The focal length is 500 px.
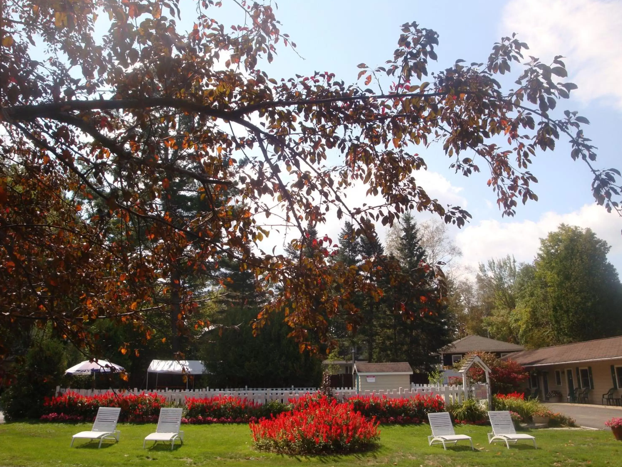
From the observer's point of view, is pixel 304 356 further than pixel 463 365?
Yes

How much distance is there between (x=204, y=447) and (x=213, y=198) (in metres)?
8.71

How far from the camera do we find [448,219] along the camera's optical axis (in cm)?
507

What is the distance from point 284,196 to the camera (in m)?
5.57

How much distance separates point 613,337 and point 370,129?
3080cm

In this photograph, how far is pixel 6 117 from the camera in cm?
337

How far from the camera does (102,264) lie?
21.5 feet

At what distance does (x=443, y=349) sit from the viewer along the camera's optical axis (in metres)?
40.6

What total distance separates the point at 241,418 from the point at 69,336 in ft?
47.6

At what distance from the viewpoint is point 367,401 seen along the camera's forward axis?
18.4 meters

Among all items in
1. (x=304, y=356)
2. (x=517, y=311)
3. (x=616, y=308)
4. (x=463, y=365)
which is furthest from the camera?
(x=517, y=311)

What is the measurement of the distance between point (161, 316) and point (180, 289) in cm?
124

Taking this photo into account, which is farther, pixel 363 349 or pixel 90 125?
pixel 363 349

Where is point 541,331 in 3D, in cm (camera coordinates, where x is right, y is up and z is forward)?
(2168, -918, 4713)

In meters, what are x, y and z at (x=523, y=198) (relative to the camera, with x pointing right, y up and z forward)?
(2.26, 0.37, 5.35)

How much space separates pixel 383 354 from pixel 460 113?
120 ft

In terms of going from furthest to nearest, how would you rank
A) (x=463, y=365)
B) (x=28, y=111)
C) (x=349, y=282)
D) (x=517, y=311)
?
(x=517, y=311)
(x=463, y=365)
(x=349, y=282)
(x=28, y=111)

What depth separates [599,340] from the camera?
30005 millimetres

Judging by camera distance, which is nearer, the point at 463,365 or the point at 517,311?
the point at 463,365

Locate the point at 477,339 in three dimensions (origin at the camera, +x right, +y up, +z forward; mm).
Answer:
(14166, -8989, 42733)

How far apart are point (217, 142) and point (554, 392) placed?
108 feet

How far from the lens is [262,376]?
81.1ft

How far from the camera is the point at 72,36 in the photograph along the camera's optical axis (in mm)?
5991
